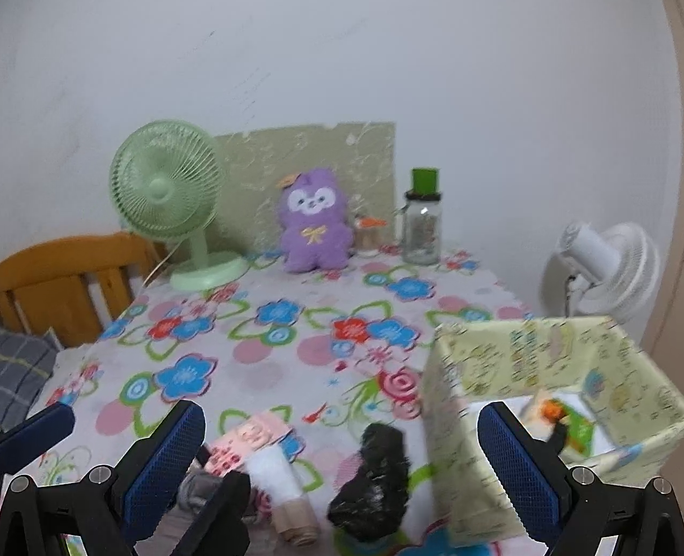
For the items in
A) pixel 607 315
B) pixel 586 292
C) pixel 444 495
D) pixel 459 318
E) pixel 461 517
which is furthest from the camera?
pixel 586 292

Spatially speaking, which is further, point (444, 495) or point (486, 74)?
point (486, 74)

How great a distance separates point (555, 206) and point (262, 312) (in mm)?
774

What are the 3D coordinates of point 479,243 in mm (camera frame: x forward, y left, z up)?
(776, -343, 92)

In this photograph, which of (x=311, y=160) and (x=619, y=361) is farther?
(x=311, y=160)

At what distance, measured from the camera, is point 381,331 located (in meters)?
0.43

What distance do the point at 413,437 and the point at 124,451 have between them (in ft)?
0.95

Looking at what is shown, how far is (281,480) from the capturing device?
0.21 metres

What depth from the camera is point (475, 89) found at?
628 millimetres

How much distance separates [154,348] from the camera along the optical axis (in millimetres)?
419

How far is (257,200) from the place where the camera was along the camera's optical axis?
716mm

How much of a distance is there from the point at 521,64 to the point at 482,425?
85.4 centimetres

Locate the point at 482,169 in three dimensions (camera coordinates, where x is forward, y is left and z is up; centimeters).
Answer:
(70.4, -32.9, 26.1)

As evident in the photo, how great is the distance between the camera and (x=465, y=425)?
0.544ft

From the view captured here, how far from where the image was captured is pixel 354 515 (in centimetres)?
18.0

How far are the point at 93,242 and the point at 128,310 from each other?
31.9cm

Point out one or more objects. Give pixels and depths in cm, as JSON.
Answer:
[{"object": "yellow fabric bin", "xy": [483, 372], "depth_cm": 26.8}]

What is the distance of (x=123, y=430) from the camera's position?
27.4 cm
